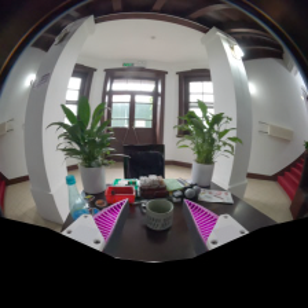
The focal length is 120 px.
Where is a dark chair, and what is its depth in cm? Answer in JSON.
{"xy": [145, 161], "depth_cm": 110.3}
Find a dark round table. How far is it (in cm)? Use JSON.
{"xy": [151, 242], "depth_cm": 30.8}
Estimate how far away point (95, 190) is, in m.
0.578
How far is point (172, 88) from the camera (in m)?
3.156
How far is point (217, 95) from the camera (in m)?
1.199
